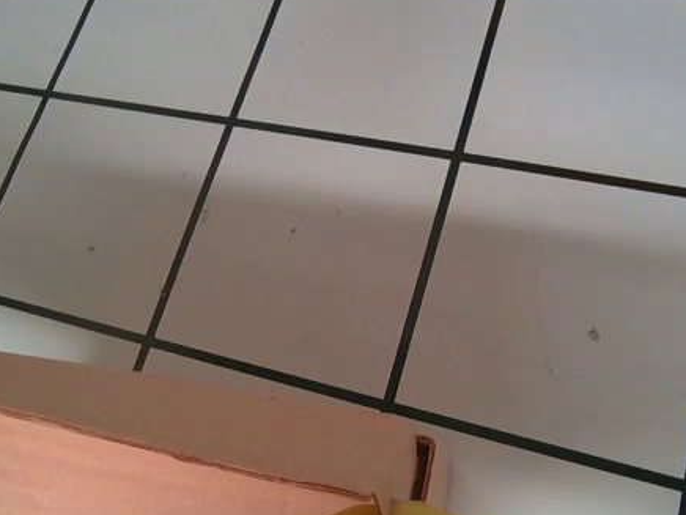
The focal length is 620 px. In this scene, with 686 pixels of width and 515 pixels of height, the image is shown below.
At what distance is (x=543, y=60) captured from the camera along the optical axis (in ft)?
0.822

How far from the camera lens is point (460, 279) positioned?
22.5 centimetres

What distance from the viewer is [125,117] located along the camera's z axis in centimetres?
29.2

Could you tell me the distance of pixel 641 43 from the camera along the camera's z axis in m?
0.243

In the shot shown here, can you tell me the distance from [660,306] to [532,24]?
0.416 ft

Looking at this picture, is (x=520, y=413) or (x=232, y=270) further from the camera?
(x=232, y=270)

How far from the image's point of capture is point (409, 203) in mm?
241

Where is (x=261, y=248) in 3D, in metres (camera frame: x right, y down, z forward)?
(-0.032, -0.003, 0.250)

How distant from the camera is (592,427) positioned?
7.71 inches

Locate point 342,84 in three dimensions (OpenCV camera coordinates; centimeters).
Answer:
(0.0, -7.3, 27.0)

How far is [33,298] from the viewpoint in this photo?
267 mm

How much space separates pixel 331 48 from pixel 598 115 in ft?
0.381

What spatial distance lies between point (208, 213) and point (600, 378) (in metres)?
0.164

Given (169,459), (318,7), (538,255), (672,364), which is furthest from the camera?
(318,7)

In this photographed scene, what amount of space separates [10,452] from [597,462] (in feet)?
0.543

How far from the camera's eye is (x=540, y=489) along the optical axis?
19.3 centimetres

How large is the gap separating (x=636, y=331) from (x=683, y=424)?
0.109 ft

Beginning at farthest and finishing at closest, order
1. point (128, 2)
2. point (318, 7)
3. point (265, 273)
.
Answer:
1. point (128, 2)
2. point (318, 7)
3. point (265, 273)

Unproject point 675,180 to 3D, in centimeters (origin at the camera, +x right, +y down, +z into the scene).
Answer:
(11.9, -2.8, 22.0)

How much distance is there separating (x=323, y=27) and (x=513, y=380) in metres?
0.175

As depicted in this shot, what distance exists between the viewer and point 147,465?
0.108 metres

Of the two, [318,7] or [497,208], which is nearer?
[497,208]

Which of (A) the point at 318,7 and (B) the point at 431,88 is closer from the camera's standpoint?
(B) the point at 431,88
